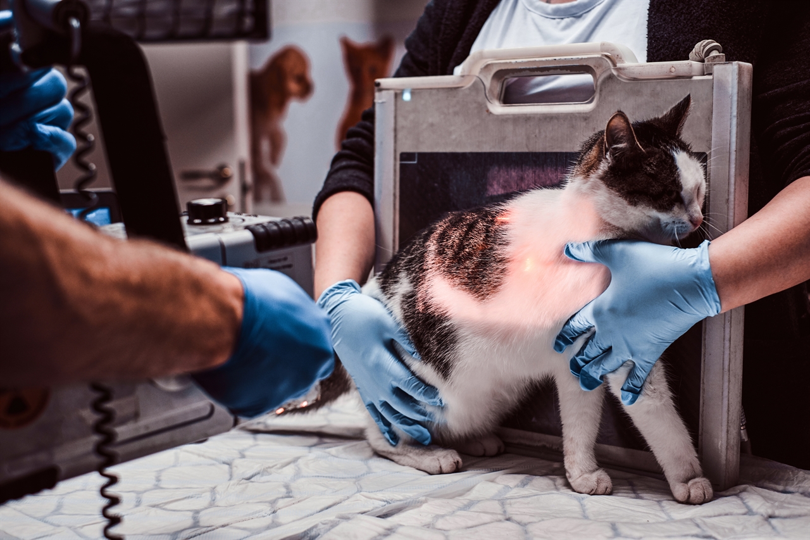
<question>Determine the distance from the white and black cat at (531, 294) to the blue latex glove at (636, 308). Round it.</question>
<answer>4 inches</answer>
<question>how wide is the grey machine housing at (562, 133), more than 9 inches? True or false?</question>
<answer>true</answer>
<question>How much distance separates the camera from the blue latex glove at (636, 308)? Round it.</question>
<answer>29 inches</answer>
